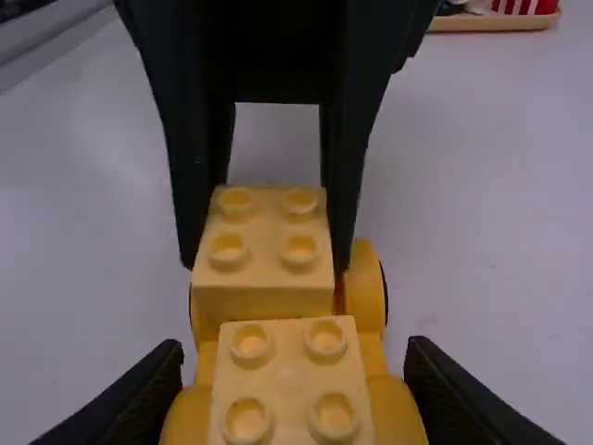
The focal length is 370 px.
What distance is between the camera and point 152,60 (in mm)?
84

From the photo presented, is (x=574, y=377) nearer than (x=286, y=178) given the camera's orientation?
Yes

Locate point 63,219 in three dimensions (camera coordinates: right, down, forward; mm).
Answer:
(-115, -4, 178)

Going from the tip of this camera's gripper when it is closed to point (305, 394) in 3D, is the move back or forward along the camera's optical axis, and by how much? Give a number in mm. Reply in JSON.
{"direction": "back", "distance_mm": 20}

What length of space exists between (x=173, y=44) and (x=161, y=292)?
9.4 cm

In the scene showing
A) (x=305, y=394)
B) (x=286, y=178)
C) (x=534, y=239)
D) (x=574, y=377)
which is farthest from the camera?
(x=286, y=178)

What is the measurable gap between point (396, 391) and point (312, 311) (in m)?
0.025

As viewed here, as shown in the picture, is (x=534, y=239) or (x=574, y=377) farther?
(x=534, y=239)

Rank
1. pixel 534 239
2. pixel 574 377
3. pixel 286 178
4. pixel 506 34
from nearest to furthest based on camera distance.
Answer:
pixel 574 377
pixel 534 239
pixel 286 178
pixel 506 34

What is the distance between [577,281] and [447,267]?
4.9 cm

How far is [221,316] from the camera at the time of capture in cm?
8.8

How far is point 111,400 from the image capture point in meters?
0.063

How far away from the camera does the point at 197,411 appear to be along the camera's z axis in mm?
72

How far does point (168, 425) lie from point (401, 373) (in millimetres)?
46

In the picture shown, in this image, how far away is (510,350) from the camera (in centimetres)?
12.1

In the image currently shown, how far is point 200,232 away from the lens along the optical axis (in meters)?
0.093

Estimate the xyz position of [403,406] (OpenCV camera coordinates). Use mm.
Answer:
(21, 36, 73)

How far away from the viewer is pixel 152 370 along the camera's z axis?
0.076 meters

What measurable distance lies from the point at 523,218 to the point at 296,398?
14.5 cm

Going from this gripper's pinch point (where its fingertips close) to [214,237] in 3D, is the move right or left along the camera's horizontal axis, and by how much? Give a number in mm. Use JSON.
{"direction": "left", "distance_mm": 21}

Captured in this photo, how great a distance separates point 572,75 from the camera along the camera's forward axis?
280mm

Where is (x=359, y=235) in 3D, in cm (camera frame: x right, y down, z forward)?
(2.8, 0.4, 16.2)

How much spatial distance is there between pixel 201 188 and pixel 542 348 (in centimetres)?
12.2

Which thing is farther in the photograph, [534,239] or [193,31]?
[534,239]

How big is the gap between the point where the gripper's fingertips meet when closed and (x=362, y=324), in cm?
2.1

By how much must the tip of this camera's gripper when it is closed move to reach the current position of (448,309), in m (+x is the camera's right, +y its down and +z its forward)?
(0.055, -0.004, 0.038)

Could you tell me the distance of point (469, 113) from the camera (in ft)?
0.792
